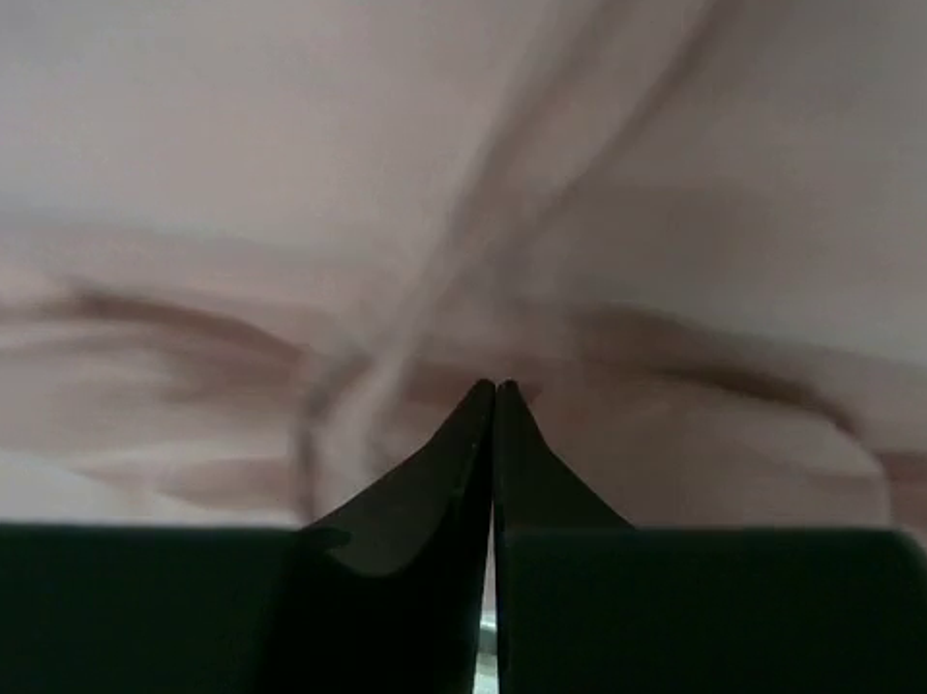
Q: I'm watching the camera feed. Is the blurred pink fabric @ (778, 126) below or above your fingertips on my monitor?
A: above
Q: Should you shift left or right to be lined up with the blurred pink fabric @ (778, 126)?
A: right
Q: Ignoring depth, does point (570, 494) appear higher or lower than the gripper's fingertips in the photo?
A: lower
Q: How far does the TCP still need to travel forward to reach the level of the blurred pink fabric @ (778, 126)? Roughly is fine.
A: approximately 5 cm
